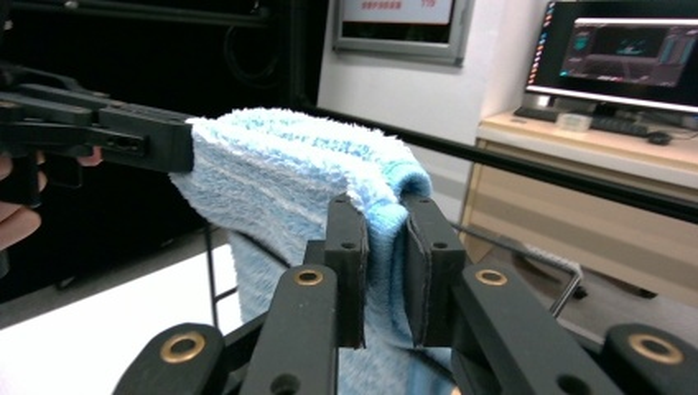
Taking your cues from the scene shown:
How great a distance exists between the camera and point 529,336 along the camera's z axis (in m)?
0.053

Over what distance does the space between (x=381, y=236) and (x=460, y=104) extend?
134.0cm

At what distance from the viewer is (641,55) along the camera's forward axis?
127.5 centimetres

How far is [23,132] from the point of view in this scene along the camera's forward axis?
0.462ft

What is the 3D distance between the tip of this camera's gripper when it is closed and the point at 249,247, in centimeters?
7.1

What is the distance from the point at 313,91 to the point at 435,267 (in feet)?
5.261

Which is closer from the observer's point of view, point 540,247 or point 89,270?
point 540,247

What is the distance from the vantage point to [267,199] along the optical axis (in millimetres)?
141

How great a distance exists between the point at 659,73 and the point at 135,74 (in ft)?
5.938

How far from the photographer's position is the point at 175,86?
1.302 m

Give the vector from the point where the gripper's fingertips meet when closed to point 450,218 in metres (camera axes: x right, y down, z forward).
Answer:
(0.418, 0.082, 1.389)

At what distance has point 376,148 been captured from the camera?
109 mm

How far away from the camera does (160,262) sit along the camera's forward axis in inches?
65.58

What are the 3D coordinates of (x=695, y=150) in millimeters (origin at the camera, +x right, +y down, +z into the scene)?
(1057, -142, 1084)

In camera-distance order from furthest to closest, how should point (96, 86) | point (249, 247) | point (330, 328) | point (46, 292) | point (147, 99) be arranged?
point (46, 292) > point (147, 99) > point (96, 86) > point (249, 247) > point (330, 328)

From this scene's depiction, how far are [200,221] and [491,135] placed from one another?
53.38 inches

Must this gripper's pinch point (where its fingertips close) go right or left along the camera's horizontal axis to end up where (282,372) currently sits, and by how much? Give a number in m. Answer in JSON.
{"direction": "left", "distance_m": 0.017}

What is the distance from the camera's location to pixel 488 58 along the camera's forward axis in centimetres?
121.4

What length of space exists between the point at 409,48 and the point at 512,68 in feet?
1.349

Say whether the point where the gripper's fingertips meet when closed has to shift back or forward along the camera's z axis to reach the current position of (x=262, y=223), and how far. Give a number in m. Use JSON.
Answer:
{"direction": "forward", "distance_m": 0.037}

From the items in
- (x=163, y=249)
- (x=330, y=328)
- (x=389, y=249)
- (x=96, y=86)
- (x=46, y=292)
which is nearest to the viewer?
(x=330, y=328)

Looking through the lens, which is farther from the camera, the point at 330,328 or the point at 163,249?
the point at 163,249

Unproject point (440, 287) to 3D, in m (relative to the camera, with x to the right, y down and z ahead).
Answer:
(0.019, 0.019, 0.074)

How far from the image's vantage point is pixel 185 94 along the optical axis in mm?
1338

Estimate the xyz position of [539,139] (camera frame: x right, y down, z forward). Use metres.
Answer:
(0.628, -0.191, 1.172)

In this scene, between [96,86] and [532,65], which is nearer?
[96,86]

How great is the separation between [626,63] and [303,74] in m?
1.225
